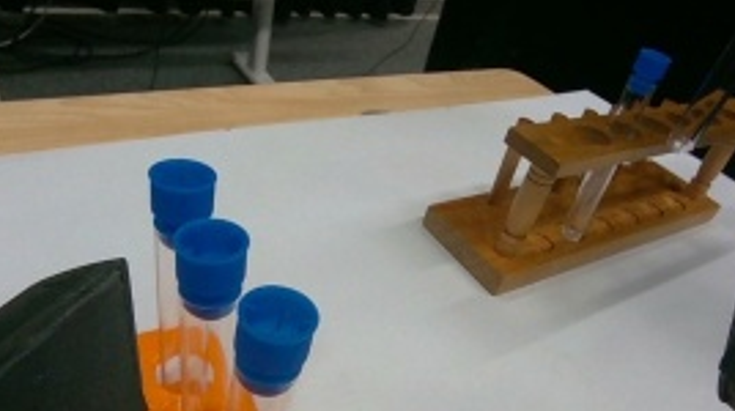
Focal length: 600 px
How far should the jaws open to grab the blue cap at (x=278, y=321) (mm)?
around 15 mm
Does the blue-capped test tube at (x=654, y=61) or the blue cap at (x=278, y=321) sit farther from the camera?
the blue-capped test tube
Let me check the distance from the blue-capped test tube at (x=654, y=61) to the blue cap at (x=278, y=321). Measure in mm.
around 270 mm
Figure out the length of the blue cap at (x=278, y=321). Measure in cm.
around 2.3 cm
